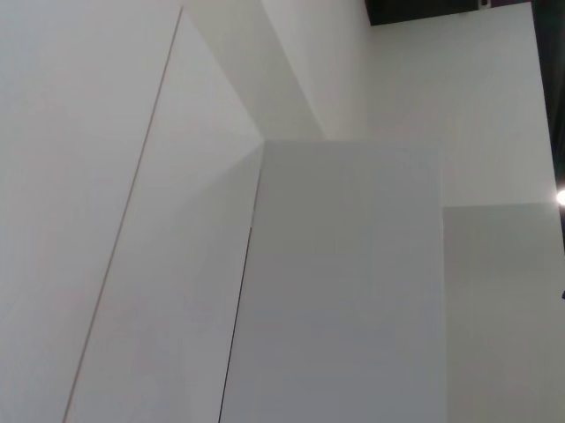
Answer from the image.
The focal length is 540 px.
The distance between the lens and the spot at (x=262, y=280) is 105.4 cm.
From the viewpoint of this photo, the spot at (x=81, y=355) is 64.0 cm away.
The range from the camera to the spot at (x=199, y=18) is 96.1 cm.
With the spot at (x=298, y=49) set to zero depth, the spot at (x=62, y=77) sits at -87.4 cm.
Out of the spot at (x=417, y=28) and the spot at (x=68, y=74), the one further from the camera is the spot at (x=417, y=28).
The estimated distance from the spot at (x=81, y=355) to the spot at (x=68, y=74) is 33.3 cm.
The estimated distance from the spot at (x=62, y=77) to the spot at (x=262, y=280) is 55.8 cm.
